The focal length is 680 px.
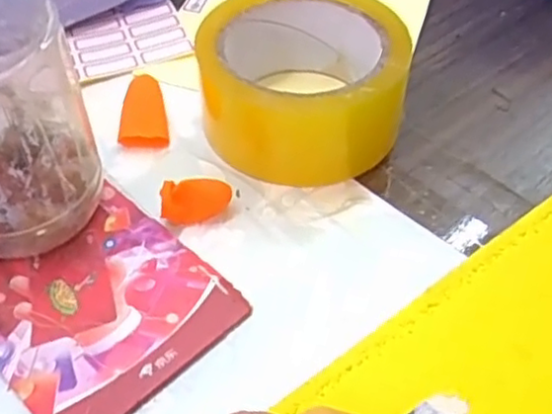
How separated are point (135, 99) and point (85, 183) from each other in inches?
3.23

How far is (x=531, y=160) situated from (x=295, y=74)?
0.136 m

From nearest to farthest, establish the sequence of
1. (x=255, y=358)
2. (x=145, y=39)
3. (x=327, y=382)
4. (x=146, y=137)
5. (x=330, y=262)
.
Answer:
(x=327, y=382)
(x=255, y=358)
(x=330, y=262)
(x=146, y=137)
(x=145, y=39)

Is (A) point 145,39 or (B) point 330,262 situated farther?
(A) point 145,39

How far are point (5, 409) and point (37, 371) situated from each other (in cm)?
1.8

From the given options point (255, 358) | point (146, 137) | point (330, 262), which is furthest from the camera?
point (146, 137)

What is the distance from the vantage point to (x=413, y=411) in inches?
9.12

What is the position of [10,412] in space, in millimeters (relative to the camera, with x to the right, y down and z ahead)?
(-102, 79, 256)

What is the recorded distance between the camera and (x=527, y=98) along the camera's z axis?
378 mm

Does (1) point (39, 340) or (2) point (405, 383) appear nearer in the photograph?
(2) point (405, 383)

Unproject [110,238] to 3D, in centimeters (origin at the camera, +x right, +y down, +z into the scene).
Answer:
(-7.7, 1.5, 31.1)

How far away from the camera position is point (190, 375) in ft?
0.876

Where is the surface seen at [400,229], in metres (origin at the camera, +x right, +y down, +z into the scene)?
(0.058, 0.011, 0.315)

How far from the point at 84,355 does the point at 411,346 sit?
0.129 m

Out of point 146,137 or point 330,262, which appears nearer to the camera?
point 330,262

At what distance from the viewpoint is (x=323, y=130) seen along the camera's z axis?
1.042 feet

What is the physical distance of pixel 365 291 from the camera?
0.960 ft

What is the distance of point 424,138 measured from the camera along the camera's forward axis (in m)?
0.355

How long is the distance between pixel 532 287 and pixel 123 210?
0.184m

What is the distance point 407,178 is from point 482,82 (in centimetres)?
9.1

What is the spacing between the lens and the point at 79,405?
0.256 meters

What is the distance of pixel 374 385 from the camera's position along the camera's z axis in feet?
0.781

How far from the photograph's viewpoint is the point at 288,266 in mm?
302
